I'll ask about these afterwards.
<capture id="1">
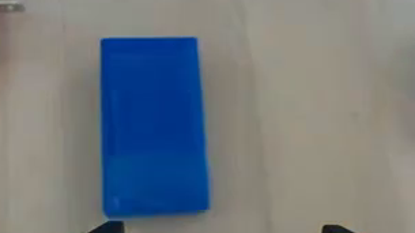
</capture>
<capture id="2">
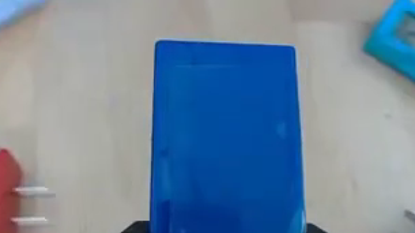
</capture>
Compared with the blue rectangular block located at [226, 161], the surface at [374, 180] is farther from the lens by 120 mm.
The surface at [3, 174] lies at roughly 169 mm from the camera.
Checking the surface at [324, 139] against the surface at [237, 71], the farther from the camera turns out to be the surface at [324, 139].
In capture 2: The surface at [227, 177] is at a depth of 98 mm.
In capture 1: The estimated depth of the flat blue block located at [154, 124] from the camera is 146 mm.
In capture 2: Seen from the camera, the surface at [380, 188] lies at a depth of 217 mm.
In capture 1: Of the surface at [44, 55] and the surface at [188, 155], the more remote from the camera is the surface at [44, 55].
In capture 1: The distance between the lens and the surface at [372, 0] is 191 mm.
